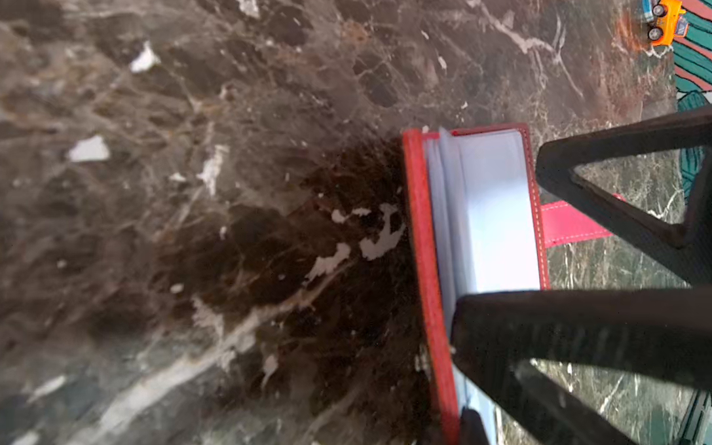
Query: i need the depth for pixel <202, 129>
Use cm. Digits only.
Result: 10.9
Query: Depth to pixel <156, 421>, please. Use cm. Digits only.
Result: 10.4
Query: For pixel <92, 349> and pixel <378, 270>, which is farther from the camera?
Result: pixel <378, 270>
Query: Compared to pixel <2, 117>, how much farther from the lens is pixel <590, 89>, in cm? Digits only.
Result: 19.0
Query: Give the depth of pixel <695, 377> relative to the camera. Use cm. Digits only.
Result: 5.6
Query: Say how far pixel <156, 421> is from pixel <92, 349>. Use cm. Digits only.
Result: 1.9
